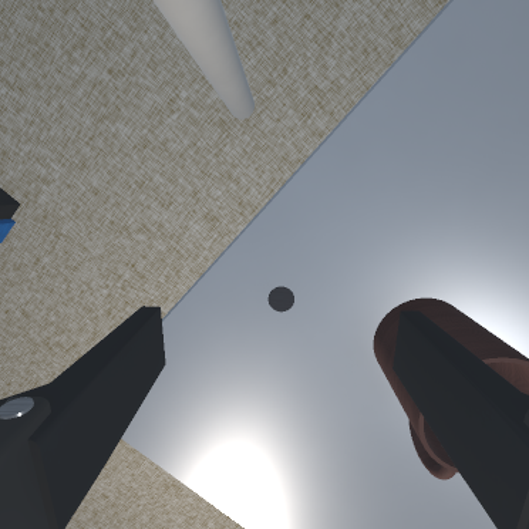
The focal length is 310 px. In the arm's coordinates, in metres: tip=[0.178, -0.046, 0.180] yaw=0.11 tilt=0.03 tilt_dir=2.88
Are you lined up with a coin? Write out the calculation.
Coin: pixel (280, 299)
Spot straight below the gripper: (281, 242)
Offset right in the picture: about 0.001 m
Offset up in the picture: about -0.052 m
Picture right, in the arm's axes = (cos(yaw), sin(yaw)) = (cos(0.11), sin(0.11)) = (0.994, 0.110)
Picture up, in the arm's axes = (-sin(yaw), cos(yaw)) = (-0.110, 0.994)
Move = offset right * picture right + offset up * picture up = 0.001 * (0.994, 0.110) + (-0.052) * (-0.110, 0.994) = (0.007, -0.052) m
New position = tip + move = (0.178, -0.046) + (0.007, -0.052) = (0.185, -0.098) m
Distance to move = sqrt(0.007^2 + (-0.052)^2) = 0.052 m
Lined up (within 0.02 m)? 0.052 >= 0.02, so no
